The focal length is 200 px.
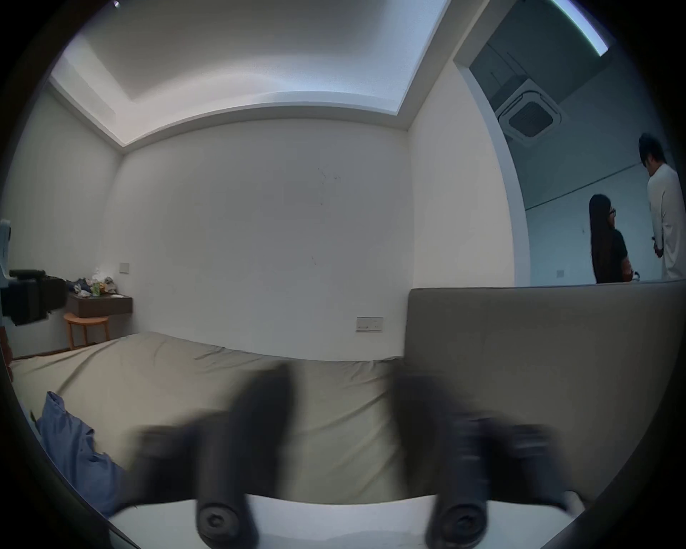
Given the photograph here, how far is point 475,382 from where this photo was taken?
55.1cm

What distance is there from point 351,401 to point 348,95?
7.275ft

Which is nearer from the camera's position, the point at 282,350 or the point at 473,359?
the point at 473,359

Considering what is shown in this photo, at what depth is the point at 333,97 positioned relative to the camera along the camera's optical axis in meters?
1.33

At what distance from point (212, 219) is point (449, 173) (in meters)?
1.57

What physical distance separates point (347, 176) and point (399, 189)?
394mm

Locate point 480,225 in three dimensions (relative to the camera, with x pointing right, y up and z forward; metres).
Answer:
(0.569, 0.205, 0.702)

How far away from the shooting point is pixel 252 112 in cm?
123.7

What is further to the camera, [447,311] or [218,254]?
[218,254]

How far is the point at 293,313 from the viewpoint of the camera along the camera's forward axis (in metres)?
1.27

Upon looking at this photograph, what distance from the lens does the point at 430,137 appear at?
1069 millimetres

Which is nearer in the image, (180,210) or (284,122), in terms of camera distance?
(180,210)

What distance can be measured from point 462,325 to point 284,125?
1.86 metres

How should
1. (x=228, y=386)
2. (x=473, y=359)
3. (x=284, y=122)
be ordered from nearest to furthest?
(x=473, y=359) → (x=228, y=386) → (x=284, y=122)

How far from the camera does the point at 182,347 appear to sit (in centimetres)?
101.6

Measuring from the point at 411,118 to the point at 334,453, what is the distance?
209.1 centimetres

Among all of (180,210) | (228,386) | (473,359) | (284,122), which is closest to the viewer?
(473,359)

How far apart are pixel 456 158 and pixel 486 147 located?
25.0cm

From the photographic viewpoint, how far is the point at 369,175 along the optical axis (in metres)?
1.38

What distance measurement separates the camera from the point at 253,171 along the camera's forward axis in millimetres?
1304

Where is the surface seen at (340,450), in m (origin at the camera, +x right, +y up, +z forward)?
(-0.009, -0.516, 0.452)

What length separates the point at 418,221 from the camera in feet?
4.34

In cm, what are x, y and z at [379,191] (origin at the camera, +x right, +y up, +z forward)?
(26.6, 60.7, 137.8)
